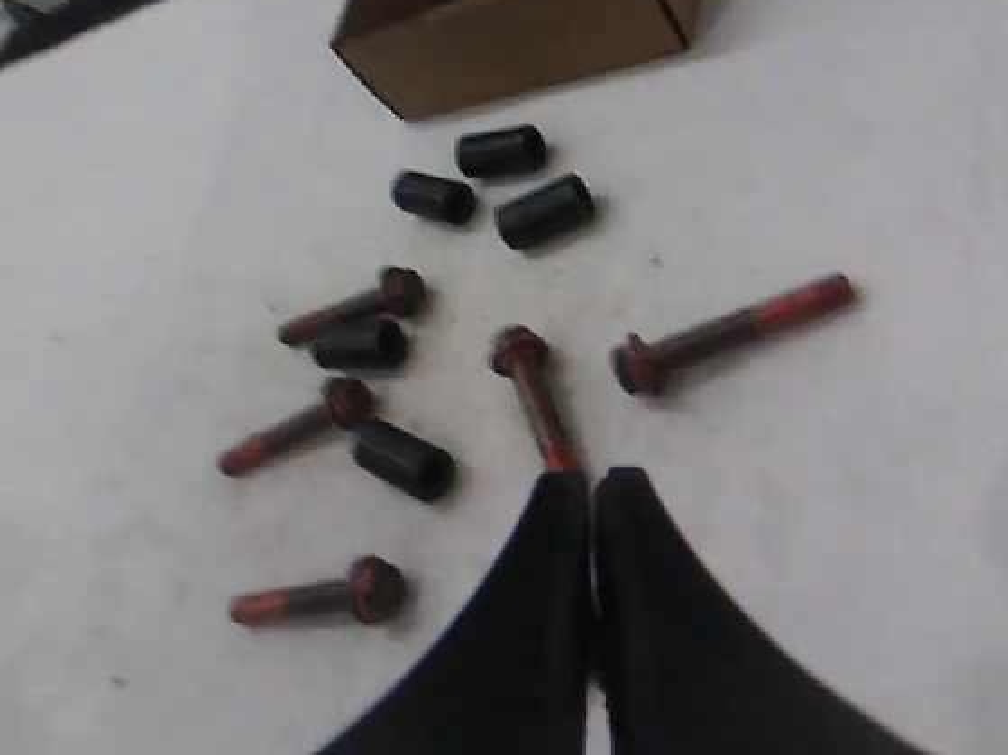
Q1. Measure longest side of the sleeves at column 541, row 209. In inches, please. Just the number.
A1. 1.5

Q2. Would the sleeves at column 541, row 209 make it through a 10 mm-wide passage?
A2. No

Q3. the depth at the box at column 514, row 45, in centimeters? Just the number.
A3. 36.4

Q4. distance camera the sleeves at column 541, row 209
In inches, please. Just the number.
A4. 12.9

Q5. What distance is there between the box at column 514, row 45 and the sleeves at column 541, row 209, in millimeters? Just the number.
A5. 81

